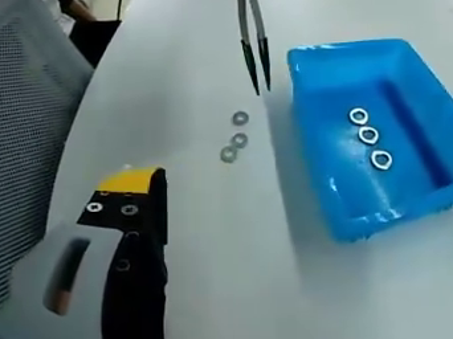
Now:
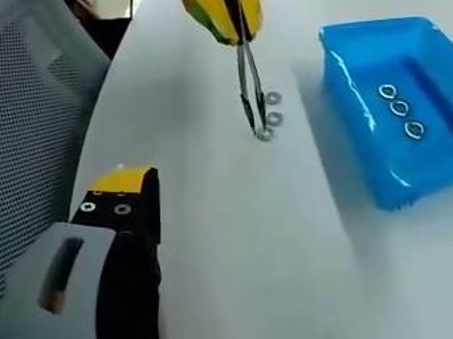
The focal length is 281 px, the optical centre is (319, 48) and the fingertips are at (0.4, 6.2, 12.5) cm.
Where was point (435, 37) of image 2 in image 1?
[412, 61]
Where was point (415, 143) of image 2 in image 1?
[380, 174]
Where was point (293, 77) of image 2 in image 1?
[262, 97]
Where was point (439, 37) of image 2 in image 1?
[416, 61]
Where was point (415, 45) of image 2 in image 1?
[392, 68]
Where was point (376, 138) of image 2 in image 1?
[337, 168]
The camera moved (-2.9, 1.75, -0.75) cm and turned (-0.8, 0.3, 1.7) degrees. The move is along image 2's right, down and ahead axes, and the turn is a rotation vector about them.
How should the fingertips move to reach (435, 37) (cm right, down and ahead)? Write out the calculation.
Same point in image 1: (412, 61)
Lens distortion: too large to triangulate
Estimated depth ≈ 27.0 cm
Right of the camera ≈ 11.8 cm
Down from the camera ≈ -1.1 cm
From the fingertips = (right, down, depth) - fingertips = (11.8, -1.1, 27.0) - (0.4, 6.2, 12.5) = (11.4, -7.3, 14.5) cm
Would closing now pinch that exact spot? no
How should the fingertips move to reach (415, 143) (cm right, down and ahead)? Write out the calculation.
Same point in image 1: (380, 174)
Lens distortion: too large to triangulate
Estimated depth ≈ 21.5 cm
Right of the camera ≈ 8.0 cm
Down from the camera ≈ 7.9 cm
From the fingertips = (right, down, depth) - fingertips = (8.0, 7.9, 21.5) - (0.4, 6.2, 12.5) = (7.6, 1.7, 9.0) cm
Would closing now pinch that exact spot? no
